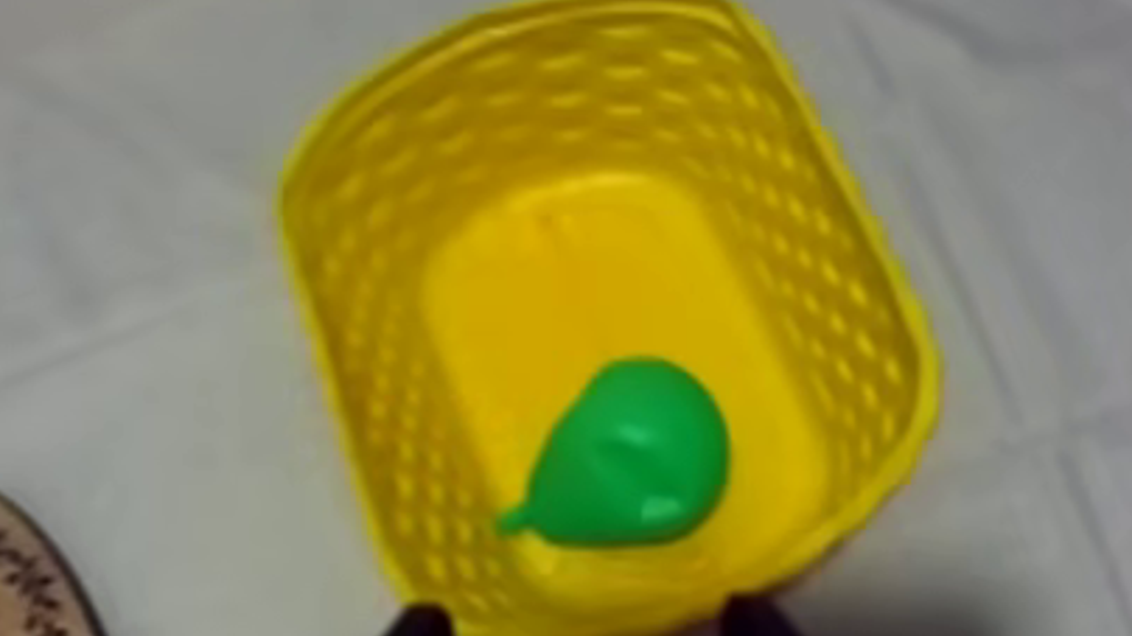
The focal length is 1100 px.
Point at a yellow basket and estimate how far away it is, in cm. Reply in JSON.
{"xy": [360, 141], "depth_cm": 37.0}
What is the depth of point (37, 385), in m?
0.444
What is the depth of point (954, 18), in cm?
46.5
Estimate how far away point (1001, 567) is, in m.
0.388
